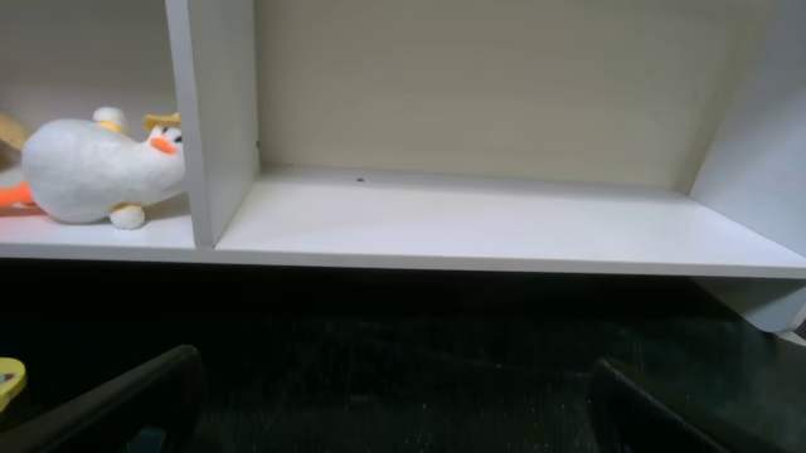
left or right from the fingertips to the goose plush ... left
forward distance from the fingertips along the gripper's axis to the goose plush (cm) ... 19.4
